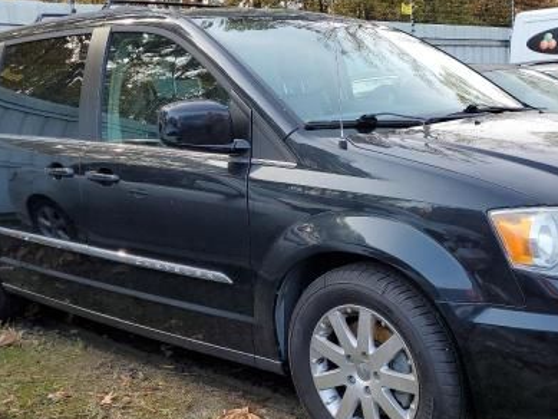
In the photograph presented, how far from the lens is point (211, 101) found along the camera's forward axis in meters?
3.08

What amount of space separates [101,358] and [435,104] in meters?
2.28

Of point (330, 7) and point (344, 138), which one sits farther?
point (330, 7)

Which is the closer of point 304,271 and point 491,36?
point 304,271

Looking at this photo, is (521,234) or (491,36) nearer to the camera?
(521,234)

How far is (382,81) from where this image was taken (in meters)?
3.46

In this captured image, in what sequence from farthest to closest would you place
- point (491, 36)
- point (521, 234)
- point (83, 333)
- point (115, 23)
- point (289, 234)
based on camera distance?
point (491, 36)
point (83, 333)
point (115, 23)
point (289, 234)
point (521, 234)

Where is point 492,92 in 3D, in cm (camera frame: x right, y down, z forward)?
(113, -62, 388)

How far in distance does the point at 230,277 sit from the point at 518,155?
4.17ft

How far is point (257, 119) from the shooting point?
3041 millimetres

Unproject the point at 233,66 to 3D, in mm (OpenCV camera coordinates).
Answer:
(-191, -601, 3182)

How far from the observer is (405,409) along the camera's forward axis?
2.64 meters

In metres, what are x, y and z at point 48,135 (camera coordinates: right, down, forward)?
(-1.20, -0.38, 4.01)

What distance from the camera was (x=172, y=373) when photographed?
3860 mm

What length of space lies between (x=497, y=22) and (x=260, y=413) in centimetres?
2048

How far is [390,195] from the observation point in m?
2.59

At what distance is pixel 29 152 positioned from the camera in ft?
13.4

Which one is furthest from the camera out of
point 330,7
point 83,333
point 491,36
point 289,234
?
point 330,7

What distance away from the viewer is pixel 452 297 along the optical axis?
94.9 inches

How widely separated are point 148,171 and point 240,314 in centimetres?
78

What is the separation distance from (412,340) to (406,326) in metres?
0.05

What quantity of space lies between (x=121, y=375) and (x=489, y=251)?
228cm

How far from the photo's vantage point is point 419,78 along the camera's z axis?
11.9 feet
